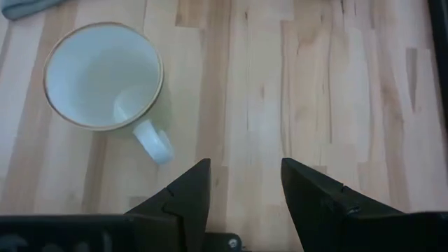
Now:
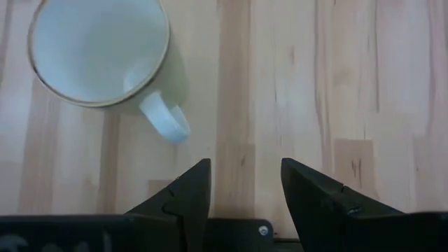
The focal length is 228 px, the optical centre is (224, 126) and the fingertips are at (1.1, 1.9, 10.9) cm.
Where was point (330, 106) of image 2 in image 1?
[292, 137]
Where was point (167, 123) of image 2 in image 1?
[155, 145]
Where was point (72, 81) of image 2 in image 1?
[74, 107]
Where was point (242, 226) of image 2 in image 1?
[213, 239]
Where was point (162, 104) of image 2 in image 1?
[152, 129]
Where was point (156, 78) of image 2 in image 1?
[150, 109]
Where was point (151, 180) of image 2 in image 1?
[132, 196]
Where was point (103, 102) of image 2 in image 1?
[106, 127]
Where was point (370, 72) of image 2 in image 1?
[325, 111]
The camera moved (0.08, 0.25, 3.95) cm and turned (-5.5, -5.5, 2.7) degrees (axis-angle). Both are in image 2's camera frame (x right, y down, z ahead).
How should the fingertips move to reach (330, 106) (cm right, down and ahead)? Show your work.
Match in image 1: (292, 137)
Lens distortion: small
With the camera's turn undone = (292, 137) rotated by (5.5, 5.5, -2.7) degrees = (317, 111)
Parallax in x = 317 - 330 = -13 px
Pixels from centre = 317 - 224 = 93 px
Depth = (focal length * move right - pixels from centre * move ahead) / parallax = (228 * 0.08 - 93 * 3.95) / (-13) = (18.24 - 367.35) / (-13) = -349.11 / (-13) = 26.9 cm
Right of the camera = (x - centre x) * depth / focal length = (330 - 224) * 26.9 / 228 = 12.5 cm
Down from the camera = (y - centre y) * depth / focal length = (106 - 126) * 26.9 / 228 = -2.4 cm
From the fingertips = (right, down, depth) - fingertips = (12.5, -2.4, 26.9) - (1.1, 1.9, 10.9) = (11.4, -4.3, 16.0) cm
Is that point where the fingertips would close? no
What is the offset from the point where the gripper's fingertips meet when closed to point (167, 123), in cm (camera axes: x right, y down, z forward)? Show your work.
Match in image 1: (155, 145)
Lens distortion: small
With the camera's turn undone = (155, 145) rotated by (5.5, 5.5, -2.7) degrees = (179, 126)
Parallax in x = 179 - 167 = 12 px
Pixels from centre = 179 - 224 = -45 px
Depth = (focal length * move right - pixels from centre * move ahead) / parallax = (228 * 0.08 - (-45) * 3.95) / 12 = (18.24 - (-177.75)) / 12 = 195.99 / 12 = 16.3 cm
Right of the camera = (x - centre x) * depth / focal length = (167 - 224) * 16.3 / 228 = -4.1 cm
Down from the camera = (y - centre y) * depth / focal length = (123 - 126) * 16.3 / 228 = -0.2 cm
From the fingertips = (right, down, depth) - fingertips = (-4.1, -0.2, 16.3) - (1.1, 1.9, 10.9) = (-5.2, -2.1, 5.4) cm
Is that point where the fingertips would close? no
